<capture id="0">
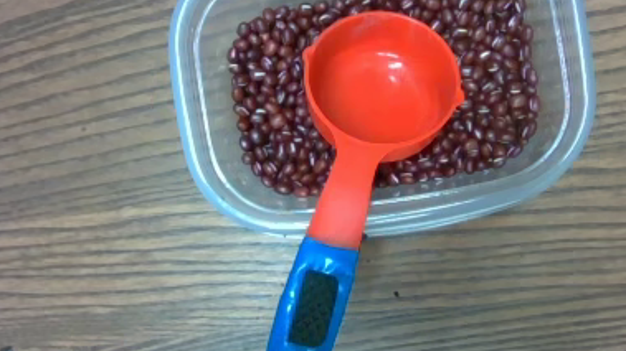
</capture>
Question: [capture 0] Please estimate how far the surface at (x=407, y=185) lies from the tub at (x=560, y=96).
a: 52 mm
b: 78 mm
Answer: b

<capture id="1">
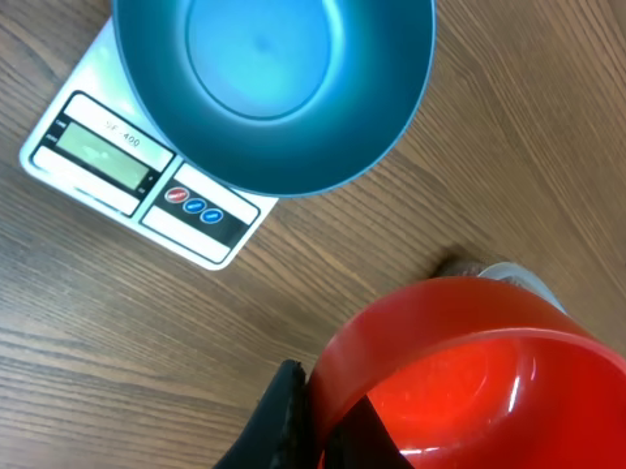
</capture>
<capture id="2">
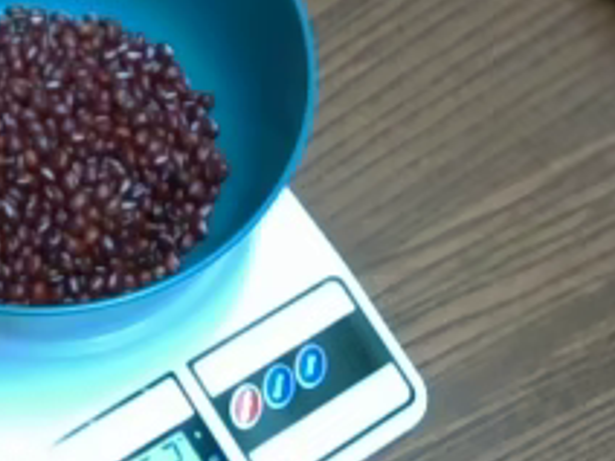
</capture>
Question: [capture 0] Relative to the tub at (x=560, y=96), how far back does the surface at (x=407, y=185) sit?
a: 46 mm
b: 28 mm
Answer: a

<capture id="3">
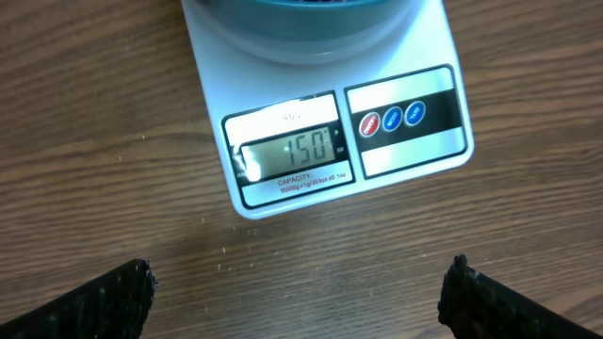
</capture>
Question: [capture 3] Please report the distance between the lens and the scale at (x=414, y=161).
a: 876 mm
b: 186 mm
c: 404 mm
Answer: b

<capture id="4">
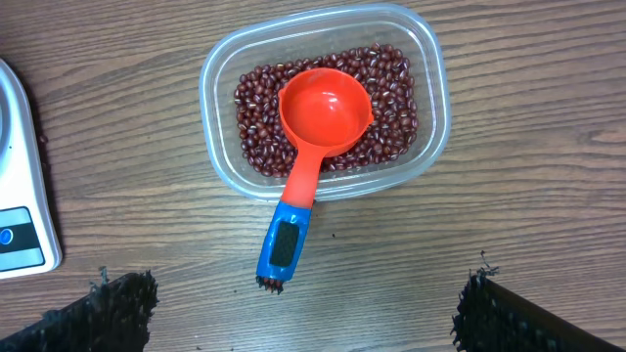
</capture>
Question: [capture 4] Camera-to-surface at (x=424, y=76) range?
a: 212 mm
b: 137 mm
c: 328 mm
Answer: a

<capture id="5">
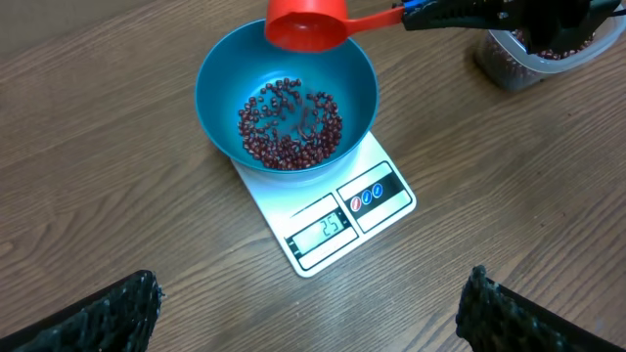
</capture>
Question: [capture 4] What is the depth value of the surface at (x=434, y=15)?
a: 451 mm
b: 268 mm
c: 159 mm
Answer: b

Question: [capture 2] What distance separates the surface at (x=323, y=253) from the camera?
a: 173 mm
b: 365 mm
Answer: b

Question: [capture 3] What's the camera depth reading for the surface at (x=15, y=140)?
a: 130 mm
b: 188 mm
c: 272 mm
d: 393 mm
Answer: b

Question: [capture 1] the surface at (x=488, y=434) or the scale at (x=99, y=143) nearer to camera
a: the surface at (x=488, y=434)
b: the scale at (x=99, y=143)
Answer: a

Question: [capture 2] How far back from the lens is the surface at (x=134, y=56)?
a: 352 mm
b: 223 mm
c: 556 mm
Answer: a

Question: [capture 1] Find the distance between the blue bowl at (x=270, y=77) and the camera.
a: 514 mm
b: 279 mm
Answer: b

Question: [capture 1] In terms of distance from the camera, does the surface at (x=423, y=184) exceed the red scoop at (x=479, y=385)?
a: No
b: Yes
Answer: b

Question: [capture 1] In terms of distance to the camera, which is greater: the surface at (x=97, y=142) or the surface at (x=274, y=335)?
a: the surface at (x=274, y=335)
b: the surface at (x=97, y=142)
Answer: a

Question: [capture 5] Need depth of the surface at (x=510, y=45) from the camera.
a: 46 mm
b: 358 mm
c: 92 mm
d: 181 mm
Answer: b

